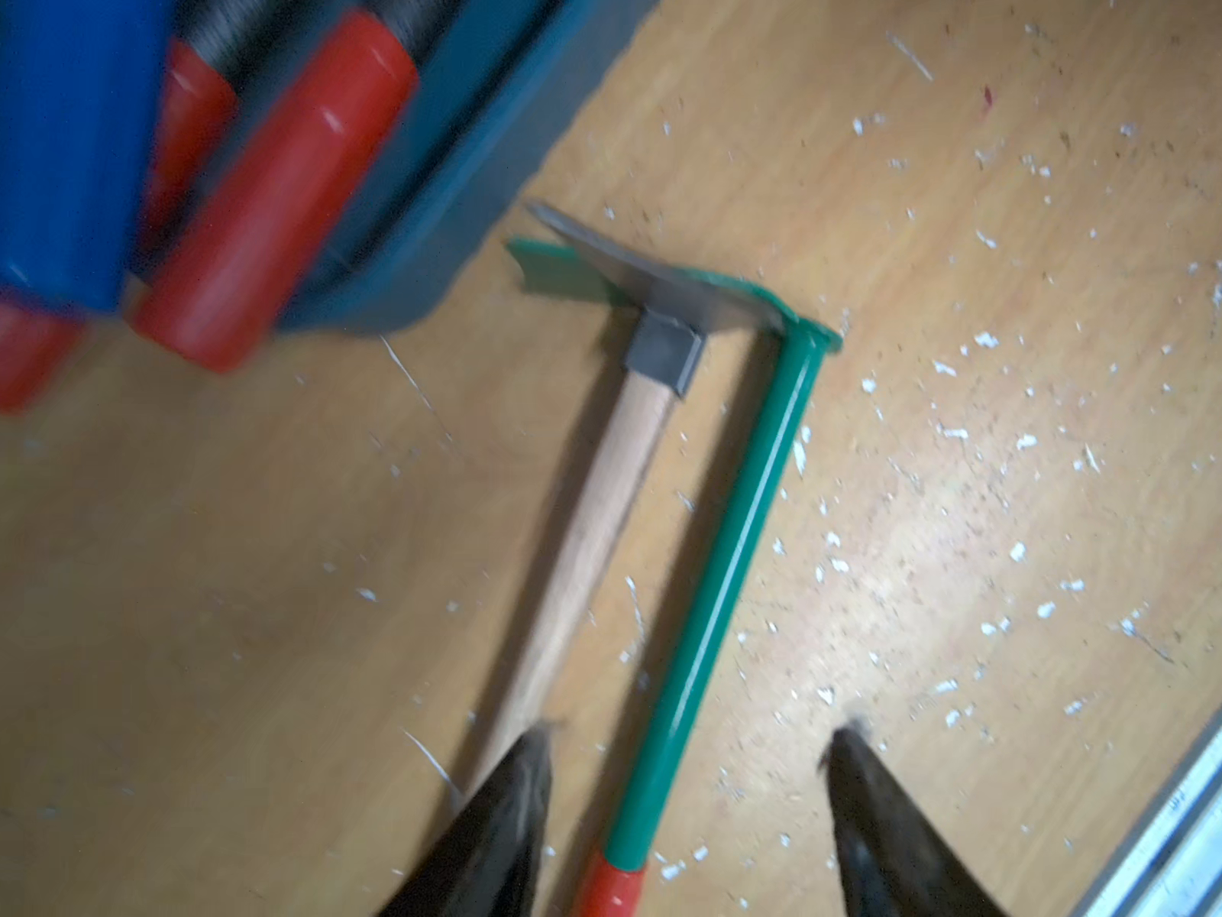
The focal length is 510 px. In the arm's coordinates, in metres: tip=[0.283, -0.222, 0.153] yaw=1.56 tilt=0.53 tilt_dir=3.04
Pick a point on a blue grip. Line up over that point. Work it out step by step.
Blue grip: at (72, 93)
Going straight down, the gripper lands at: (654, 595)
Error right in the image ≈ -0.137 m
Error up in the image ≈ 0.132 m
Image right, in the arm's axes = (cos(yaw), sin(yaw)) = (cos(1.56), sin(1.56)) = (0.011, 1.000)
Image up, in the arm's axes = (-sin(yaw), cos(yaw)) = (-1.000, 0.011)
Move = error right * image right + error up * image up = -0.137 * (0.011, 1.000) + 0.132 * (-1.000, 0.011) = (-0.134, -0.136) m
New position = tip + move = (0.283, -0.222) + (-0.134, -0.136) = (0.149, -0.358) m
Distance to move = sqrt((-0.134)^2 + (-0.136)^2) = 0.191 m
Lined up to begin with (within 0.02 m)? 0.191 >= 0.02, so no
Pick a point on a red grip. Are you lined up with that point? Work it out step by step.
Red grip: at (250, 243)
Going straight down, the gripper lands at: (654, 595)
Error right in the image ≈ -0.116 m
Error up in the image ≈ 0.111 m
Image right, in the arm's axes = (cos(yaw), sin(yaw)) = (cos(1.56), sin(1.56)) = (0.011, 1.000)
Image up, in the arm's axes = (-sin(yaw), cos(yaw)) = (-1.000, 0.011)
Move = error right * image right + error up * image up = -0.116 * (0.011, 1.000) + 0.111 * (-1.000, 0.011) = (-0.112, -0.115) m
New position = tip + move = (0.283, -0.222) + (-0.112, -0.115) = (0.171, -0.337) m
Distance to move = sqrt((-0.112)^2 + (-0.115)^2) = 0.161 m
Lined up (within 0.02 m)? 0.161 >= 0.02, so no
